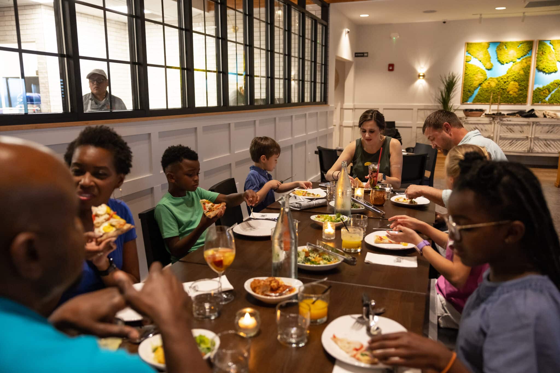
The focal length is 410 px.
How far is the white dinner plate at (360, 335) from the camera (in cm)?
114.1
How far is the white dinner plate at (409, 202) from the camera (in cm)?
280.1
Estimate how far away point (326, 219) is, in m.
2.244
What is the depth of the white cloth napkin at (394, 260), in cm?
172.5
